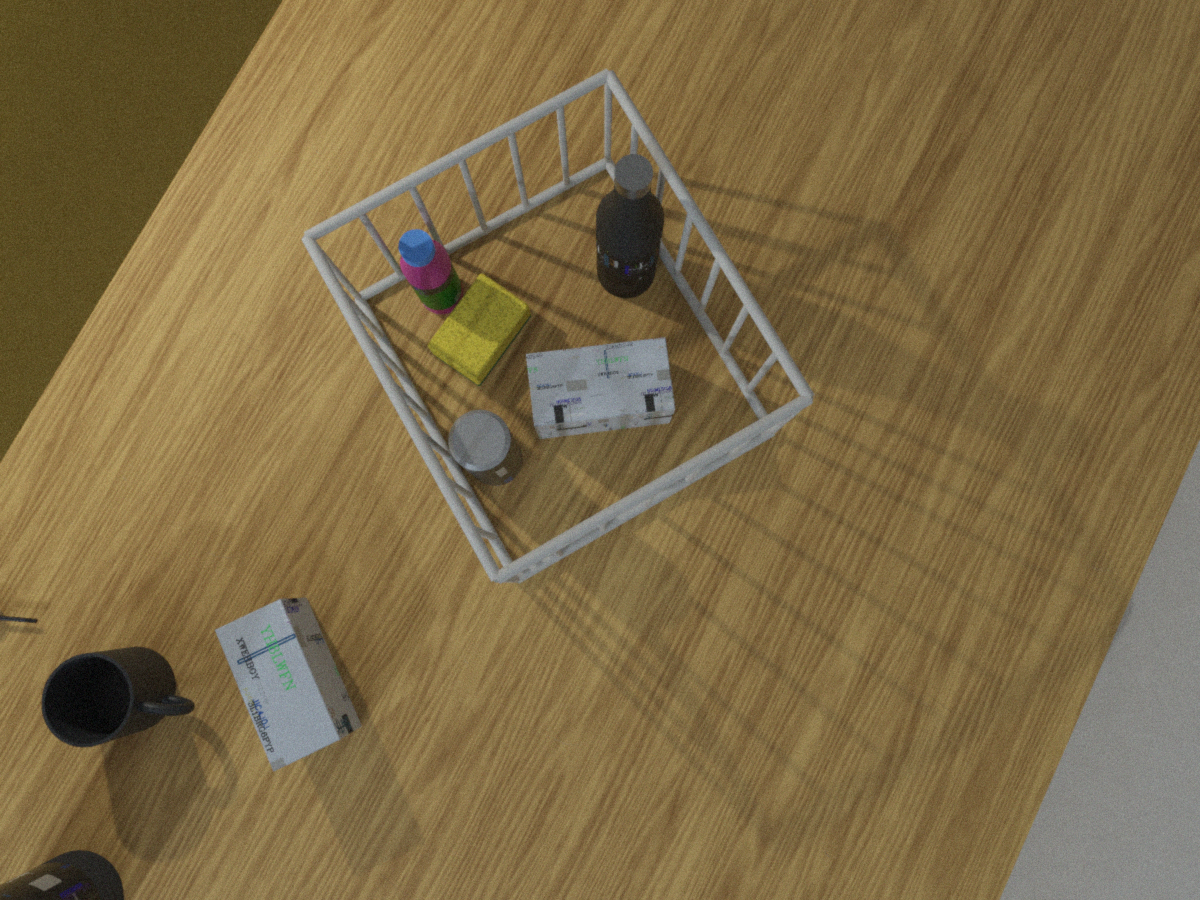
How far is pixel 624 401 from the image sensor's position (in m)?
0.860

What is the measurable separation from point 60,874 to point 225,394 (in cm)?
45.3

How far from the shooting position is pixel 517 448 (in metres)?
0.871

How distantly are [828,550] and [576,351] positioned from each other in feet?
1.029

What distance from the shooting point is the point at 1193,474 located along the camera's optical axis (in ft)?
2.997

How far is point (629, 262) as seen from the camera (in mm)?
848

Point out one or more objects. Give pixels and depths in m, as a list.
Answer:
- can (485,447): 0.798 m
- box (288,680): 0.829 m

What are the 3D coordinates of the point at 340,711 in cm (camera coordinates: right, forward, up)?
(-23.6, 85.6, -23.8)

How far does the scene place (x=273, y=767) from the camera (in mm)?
818

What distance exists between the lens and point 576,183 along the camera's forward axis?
3.161ft

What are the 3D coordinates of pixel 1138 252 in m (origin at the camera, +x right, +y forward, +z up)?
(0.550, 0.960, 0.202)

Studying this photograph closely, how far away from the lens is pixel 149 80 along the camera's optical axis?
1385 mm

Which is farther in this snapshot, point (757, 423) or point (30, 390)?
point (30, 390)

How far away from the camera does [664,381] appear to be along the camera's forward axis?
0.862 meters

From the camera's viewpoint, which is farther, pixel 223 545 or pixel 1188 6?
pixel 1188 6

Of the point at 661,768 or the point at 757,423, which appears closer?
the point at 757,423

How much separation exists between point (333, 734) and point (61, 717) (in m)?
0.247

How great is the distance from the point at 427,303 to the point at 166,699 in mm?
445
